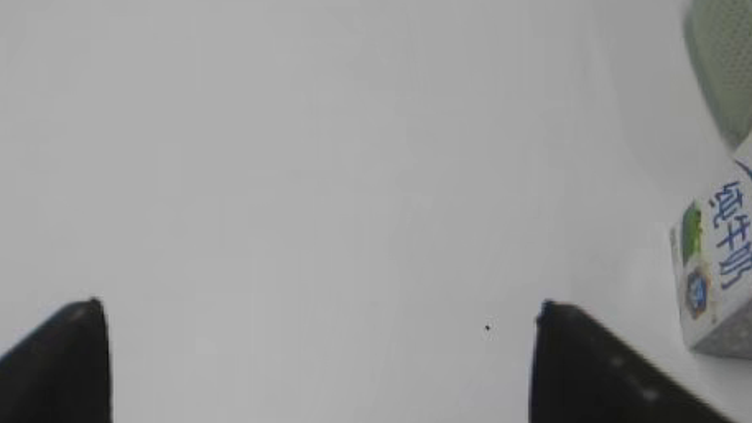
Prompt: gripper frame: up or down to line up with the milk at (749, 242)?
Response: down

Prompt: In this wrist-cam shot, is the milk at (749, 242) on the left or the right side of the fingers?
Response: right

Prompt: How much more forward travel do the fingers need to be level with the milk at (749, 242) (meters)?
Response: 0.198

